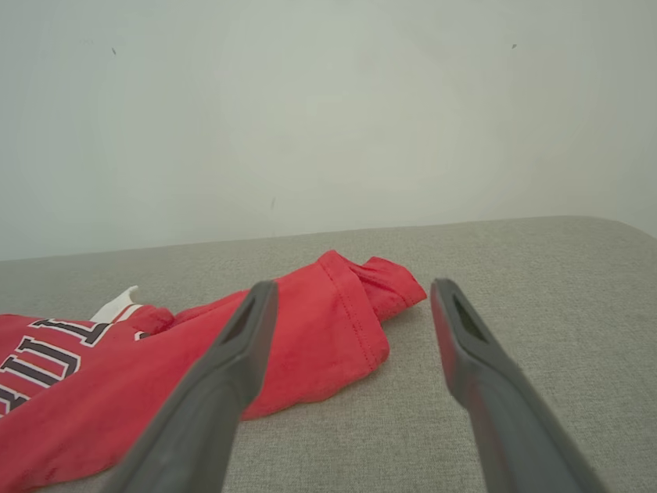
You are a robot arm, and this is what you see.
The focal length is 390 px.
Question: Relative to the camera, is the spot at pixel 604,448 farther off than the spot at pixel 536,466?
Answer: Yes.

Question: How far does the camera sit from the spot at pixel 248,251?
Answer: 0.465 meters.

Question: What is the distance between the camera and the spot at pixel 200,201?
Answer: 0.666 meters.

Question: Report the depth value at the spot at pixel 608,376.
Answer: 0.221 meters.

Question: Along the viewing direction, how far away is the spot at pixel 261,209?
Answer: 0.661 meters.

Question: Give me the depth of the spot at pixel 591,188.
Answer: 0.586 meters.

